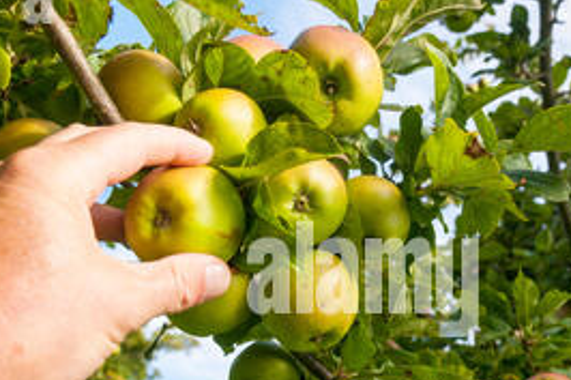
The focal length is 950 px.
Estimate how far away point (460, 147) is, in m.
0.565
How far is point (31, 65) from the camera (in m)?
0.602
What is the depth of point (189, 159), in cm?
51.2
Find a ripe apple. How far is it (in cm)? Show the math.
Pixel: (185, 213)
Edge pixels: (125, 220), (243, 209)
Apparent size = √((243 - 125)² + (220 - 209)²) = 119 px
Physical size ≈ 6.3 cm
Distance from the camera = focal length × physical size / apparent size = 950 × 6.3 / 119 = 50.3 cm
